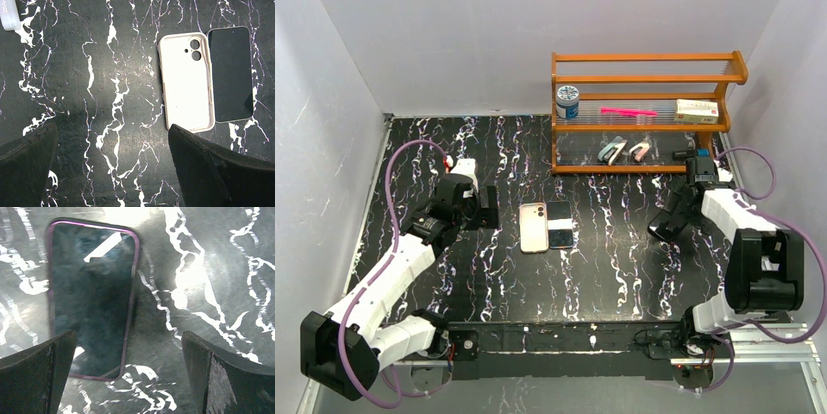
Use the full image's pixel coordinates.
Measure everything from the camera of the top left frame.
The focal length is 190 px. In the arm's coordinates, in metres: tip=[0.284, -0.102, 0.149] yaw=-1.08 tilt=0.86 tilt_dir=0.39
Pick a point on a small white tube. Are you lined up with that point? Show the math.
Small white tube: at (9, 15)
Where the gripper would land, going straight down: (103, 115)
Gap right in the picture ≈ -0.129 m
Gap up in the picture ≈ 0.137 m
Picture right, in the arm's axes = (cos(yaw), sin(yaw)) = (cos(-1.08), sin(-1.08)) = (0.471, -0.882)
Picture up, in the arm's axes = (-sin(yaw), cos(yaw)) = (0.882, 0.471)
Move = gap right · picture right + gap up · picture up = -0.129 · (0.471, -0.882) + 0.137 · (0.882, 0.471) = (0.060, 0.178) m
New position = tip + move = (0.284, -0.102) + (0.060, 0.178) = (0.344, 0.076) m
Distance to move = √(0.060² + 0.178²) = 0.188 m
Lined up (within 0.02 m)? 0.188 ≥ 0.02, so no
